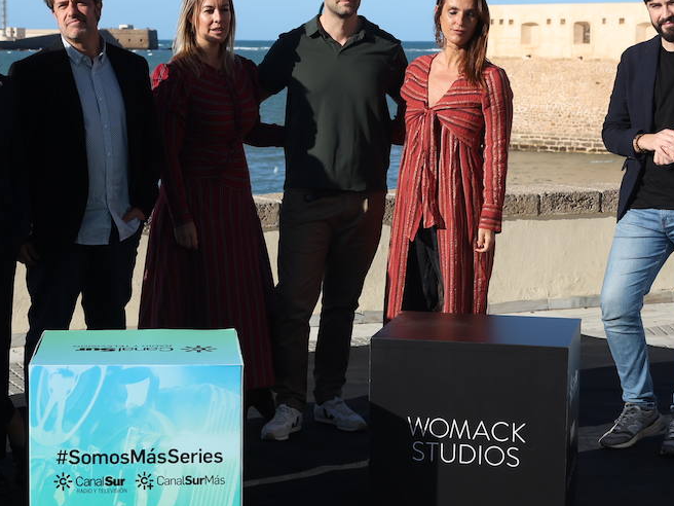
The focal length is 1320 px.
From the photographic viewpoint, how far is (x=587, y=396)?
5397 millimetres

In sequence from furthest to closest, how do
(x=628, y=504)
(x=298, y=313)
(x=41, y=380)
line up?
(x=298, y=313) → (x=628, y=504) → (x=41, y=380)

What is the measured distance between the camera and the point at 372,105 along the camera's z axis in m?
4.66

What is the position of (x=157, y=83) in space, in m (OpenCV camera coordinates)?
(-0.61, -0.58, 4.49)

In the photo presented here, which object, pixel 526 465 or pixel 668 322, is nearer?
pixel 526 465

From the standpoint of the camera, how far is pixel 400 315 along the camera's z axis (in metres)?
4.18

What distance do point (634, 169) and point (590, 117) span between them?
41031 mm

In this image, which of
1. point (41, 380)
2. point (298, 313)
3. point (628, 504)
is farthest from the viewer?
point (298, 313)

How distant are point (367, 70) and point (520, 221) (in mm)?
2764

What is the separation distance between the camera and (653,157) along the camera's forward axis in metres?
4.53

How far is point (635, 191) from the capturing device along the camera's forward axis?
459cm

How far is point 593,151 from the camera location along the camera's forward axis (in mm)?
45812

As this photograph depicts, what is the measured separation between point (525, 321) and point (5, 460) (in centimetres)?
176

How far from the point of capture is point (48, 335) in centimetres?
367

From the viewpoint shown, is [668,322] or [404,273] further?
[668,322]

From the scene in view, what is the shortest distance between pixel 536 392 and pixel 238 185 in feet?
4.88

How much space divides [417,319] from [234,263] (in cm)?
87

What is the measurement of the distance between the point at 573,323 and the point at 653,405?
0.91 metres

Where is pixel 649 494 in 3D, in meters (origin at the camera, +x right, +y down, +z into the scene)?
(0.98, 0.75, 4.17)

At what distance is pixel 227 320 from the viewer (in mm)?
4715

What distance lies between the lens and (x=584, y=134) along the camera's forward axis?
148 feet

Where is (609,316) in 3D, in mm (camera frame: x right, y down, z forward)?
(948, 220, 4630)

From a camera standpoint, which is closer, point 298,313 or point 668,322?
point 298,313
